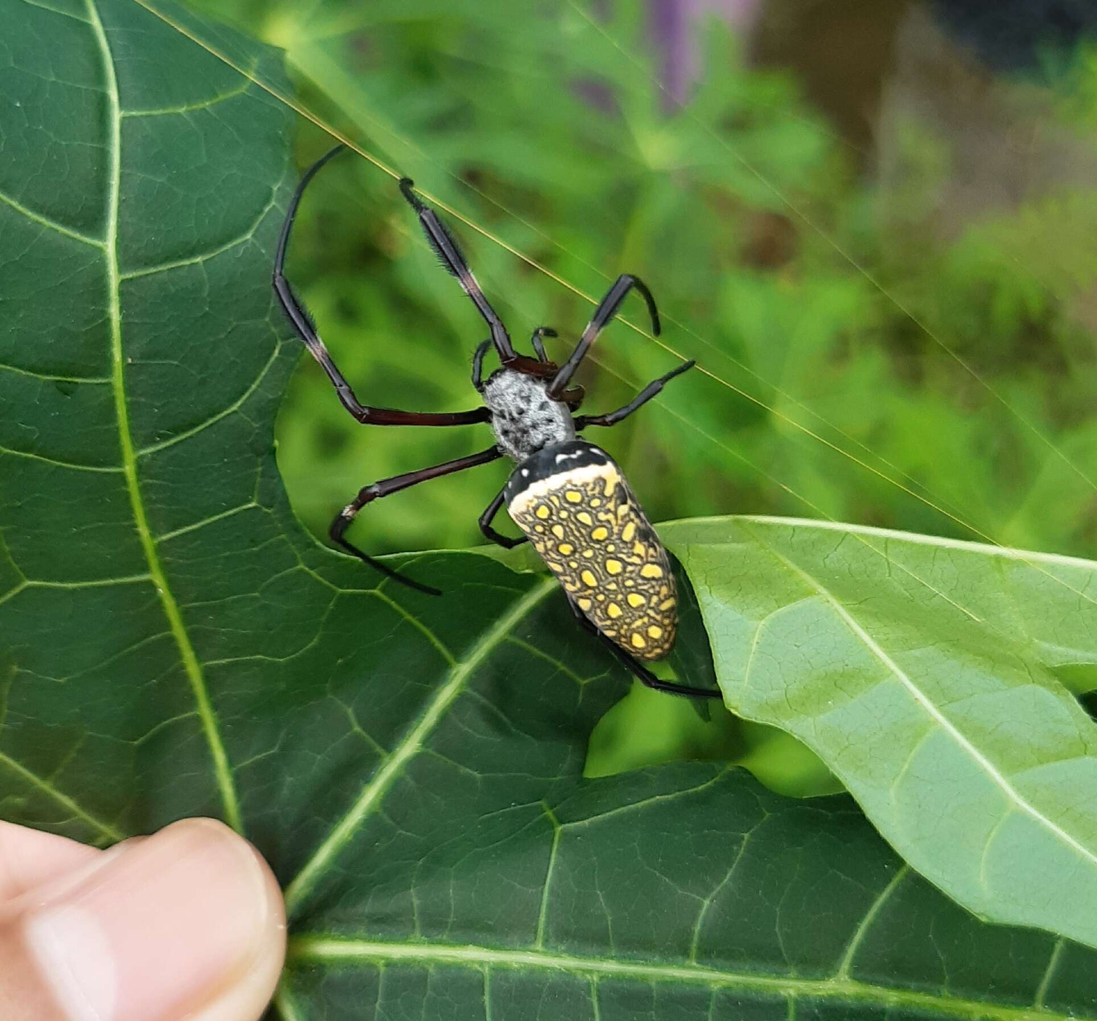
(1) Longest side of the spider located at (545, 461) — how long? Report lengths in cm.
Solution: 5.8cm
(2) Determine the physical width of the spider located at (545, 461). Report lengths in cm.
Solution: 3.2cm
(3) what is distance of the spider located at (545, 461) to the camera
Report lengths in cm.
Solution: 11.2cm
